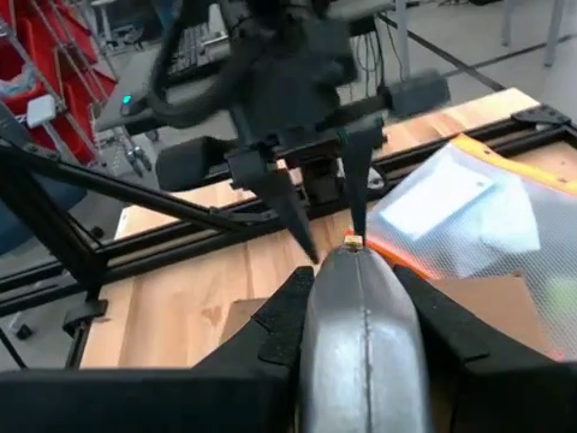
Operator: Check if the spot at pixel (107, 195) is closer to camera than the spot at pixel (64, 25).
Robot: Yes.
Operator: Check if the spot at pixel (436, 380) is closer to camera than the spot at pixel (54, 96).
Robot: Yes.
Operator: Check if the spot at pixel (48, 61) is closer to camera than the spot at pixel (325, 211).
Robot: No.
Operator: depth of the spot at pixel (59, 138)
(Unit: m) No need to be exact. Reply in plain English.
Robot: Around 1.7 meters.
Operator: Find the distance between the spot at pixel (54, 96) and the spot at pixel (325, 211). (Unit: m) No need to be exact. Reply in plain English.
Robot: About 1.7 meters, straight-line.
Operator: Say how far the spot at pixel (48, 61) is from the spot at pixel (64, 25). (Unit: m) No need to be exact. Reply in plain English.
Robot: roughly 0.4 meters
